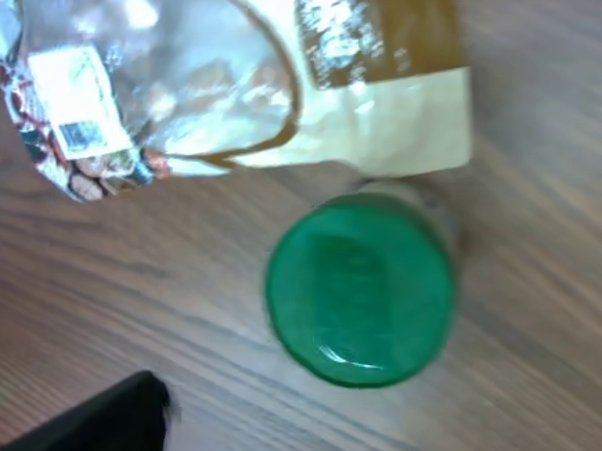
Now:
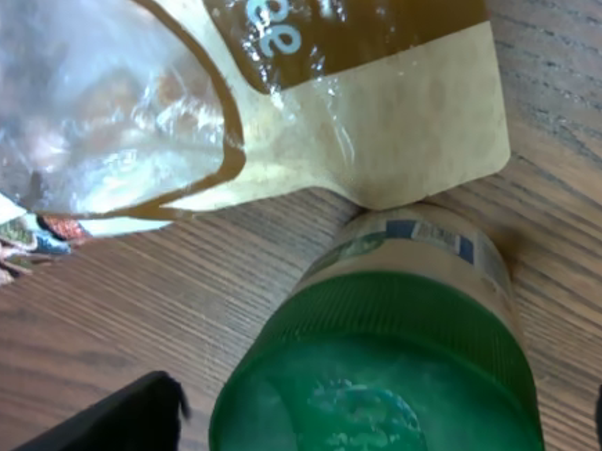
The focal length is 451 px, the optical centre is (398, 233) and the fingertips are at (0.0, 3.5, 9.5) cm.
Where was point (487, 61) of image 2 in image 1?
[462, 92]
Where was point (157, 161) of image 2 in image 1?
[233, 124]
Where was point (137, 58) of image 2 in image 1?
[240, 55]
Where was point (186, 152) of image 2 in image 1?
[255, 122]
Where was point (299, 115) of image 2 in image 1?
[338, 106]
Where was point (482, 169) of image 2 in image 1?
[450, 161]
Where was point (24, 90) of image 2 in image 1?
[159, 64]
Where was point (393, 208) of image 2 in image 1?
[389, 178]
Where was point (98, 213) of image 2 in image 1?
[182, 155]
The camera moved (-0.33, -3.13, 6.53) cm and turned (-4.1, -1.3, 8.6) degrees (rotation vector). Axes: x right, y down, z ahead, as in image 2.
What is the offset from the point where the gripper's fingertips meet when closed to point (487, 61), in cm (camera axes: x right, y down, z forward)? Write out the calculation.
Match in image 1: (462, 92)
Lens distortion: small
With the camera's turn undone = (462, 92) rotated by (4.1, 1.3, -8.6) degrees = (449, 46)
Shift in x = 449 - 487 = -38 px
Pixels from centre = 449 - 398 = 51 px
Depth = (focal length * move right - pixels from centre * move ahead) / shift = (451 * (-0.33) - 51 * 6.53) / (-38) = (-148.83 - 333.03) / (-38) = -481.86 / (-38) = 12.7 cm
Right of the camera = (x - centre x) * depth / focal length = (487 - 398) * 12.7 / 451 = 2.5 cm
Down from the camera = (y - centre y) * depth / focal length = (61 - 233) * 12.7 / 451 = -4.8 cm
From the fingertips = (right, down, depth) - fingertips = (2.5, -4.8, 12.7) - (0.0, 3.5, 9.5) = (2.5, -8.3, 3.2) cm
Is that point where the fingertips would close? no
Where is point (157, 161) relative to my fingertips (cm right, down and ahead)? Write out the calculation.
Match in image 1: (233, 124)
Lens distortion: small
With the camera's turn undone = (233, 124) rotated by (4.1, 1.3, -8.6) degrees = (225, 116)
Shift in x = 225 - 157 = 68 px
Pixels from centre = 225 - 398 = -173 px
Depth = (focal length * move right - pixels from centre * move ahead) / shift = (451 * (-0.33) - (-173) * 6.53) / 68 = (-148.83 - (-1129.69)) / 68 = 980.86 / 68 = 14.4 cm
Right of the camera = (x - centre x) * depth / focal length = (157 - 398) * 14.4 / 451 = -7.7 cm
Down from the camera = (y - centre y) * depth / focal length = (161 - 233) * 14.4 / 451 = -2.3 cm
From the fingertips = (right, down, depth) - fingertips = (-7.7, -2.3, 14.4) - (0.0, 3.5, 9.5) = (-7.7, -5.8, 4.9) cm
Is that point where the fingertips would close? no
